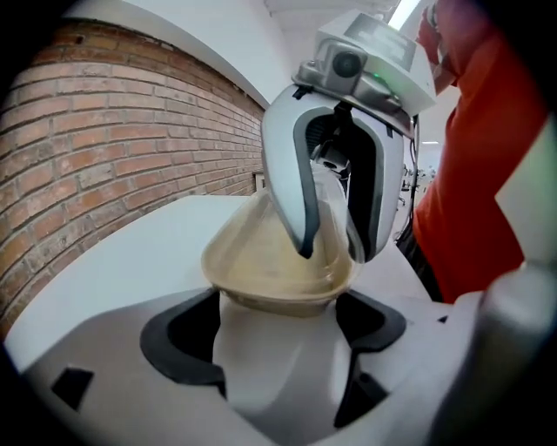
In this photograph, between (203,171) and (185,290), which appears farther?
(203,171)

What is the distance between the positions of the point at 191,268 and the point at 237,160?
1003 mm

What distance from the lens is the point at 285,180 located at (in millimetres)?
86

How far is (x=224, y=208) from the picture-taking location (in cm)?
32.8

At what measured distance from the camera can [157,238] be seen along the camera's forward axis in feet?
0.66

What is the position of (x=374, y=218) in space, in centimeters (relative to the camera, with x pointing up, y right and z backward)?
(0.4, 7.2, -8.7)

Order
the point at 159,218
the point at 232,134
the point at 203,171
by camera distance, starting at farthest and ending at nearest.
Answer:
the point at 232,134 → the point at 203,171 → the point at 159,218

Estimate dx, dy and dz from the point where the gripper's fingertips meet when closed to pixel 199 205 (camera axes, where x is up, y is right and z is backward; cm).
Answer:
(10.9, -24.9, -25.3)

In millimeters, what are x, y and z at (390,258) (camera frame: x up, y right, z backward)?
(-50, 161, -156)

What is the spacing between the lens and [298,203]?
85 mm

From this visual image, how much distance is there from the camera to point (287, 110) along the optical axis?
0.09 meters

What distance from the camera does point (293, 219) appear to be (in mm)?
85

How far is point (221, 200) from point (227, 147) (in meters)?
0.64

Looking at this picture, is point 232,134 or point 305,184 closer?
point 305,184

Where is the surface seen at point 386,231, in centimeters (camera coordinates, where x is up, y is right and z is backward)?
(-0.6, 8.4, -8.6)

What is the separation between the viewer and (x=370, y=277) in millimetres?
134

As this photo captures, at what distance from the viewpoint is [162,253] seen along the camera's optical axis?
16.6cm

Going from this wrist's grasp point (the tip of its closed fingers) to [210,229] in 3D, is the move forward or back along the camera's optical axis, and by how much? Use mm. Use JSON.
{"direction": "forward", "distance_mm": 124}

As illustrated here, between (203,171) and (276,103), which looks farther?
(203,171)

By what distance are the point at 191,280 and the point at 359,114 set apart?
240 mm

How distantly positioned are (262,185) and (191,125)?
853 mm

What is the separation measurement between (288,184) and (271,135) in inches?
1.61

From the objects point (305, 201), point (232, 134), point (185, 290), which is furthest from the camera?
point (232, 134)

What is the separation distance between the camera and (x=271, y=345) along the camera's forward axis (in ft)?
0.27

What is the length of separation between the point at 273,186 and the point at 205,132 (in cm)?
80.8

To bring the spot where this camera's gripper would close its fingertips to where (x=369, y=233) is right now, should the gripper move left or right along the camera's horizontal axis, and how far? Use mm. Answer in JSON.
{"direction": "right", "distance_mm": 60}

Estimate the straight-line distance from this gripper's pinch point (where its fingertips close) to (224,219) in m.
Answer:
0.21
